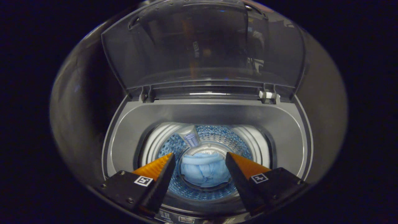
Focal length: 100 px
If you measured straight from the washing machine near (130, 125) to pixel (210, 123) with a ruler, what would you get in metres?
Answer: approx. 0.158 m
What distance separates the washing machine near (130, 125) from the camera in metres?
Answer: approx. 0.168 m
Would you say pixel (275, 116) lies more than 0.1 m from where the camera is?
Answer: yes
From the camera's point of view, how much farther is pixel (159, 94) than pixel (247, 97) in metres?
Answer: approx. 0.030 m
What distance separates pixel (213, 68) from the camera in metres?
Answer: approx. 0.123 m
What depth would a depth sensor at the camera report for pixel (199, 91) in metres?
Answer: approx. 0.153 m
Estimate the camera's range to pixel (265, 162). Measure in metres.
Answer: approx. 0.139 m
Give me the depth of pixel (210, 123). Measure in metres.
Answer: approx. 0.174 m
